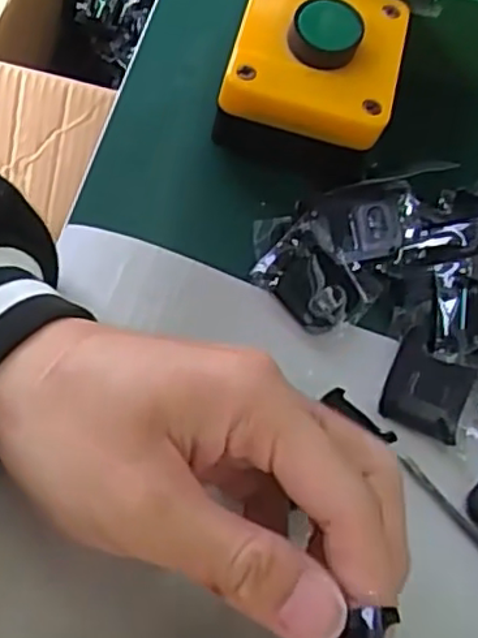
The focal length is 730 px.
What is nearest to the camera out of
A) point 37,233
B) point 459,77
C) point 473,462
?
point 37,233

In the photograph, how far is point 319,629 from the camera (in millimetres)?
206

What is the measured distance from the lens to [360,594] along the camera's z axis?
0.682 ft

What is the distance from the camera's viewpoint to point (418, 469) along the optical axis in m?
0.302

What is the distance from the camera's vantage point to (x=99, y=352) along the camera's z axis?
0.214 m

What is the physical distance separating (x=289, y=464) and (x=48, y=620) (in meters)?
0.124

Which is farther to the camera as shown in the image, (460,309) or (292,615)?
(460,309)

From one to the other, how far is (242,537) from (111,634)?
9.9 cm

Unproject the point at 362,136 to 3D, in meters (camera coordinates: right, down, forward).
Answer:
(0.050, -0.075, 0.298)

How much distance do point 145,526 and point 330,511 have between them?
4.9cm

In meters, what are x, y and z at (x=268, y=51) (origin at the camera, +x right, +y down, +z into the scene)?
(0.013, -0.109, 0.290)

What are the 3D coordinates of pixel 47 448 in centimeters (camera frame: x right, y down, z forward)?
(-5.2, 3.5, 20.2)

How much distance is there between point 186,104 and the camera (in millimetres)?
334

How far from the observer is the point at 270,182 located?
0.326 metres

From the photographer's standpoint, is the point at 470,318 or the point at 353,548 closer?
the point at 353,548

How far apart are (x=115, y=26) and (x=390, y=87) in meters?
0.457

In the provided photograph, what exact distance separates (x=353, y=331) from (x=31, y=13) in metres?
0.473

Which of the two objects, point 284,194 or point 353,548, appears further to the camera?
point 284,194

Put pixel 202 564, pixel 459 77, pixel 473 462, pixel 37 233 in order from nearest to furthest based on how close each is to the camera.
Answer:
pixel 202 564, pixel 37 233, pixel 473 462, pixel 459 77

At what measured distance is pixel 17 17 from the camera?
0.598m

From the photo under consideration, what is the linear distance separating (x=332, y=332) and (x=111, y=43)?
477mm

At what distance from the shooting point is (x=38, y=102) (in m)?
0.544

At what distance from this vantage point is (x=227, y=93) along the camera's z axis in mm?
292
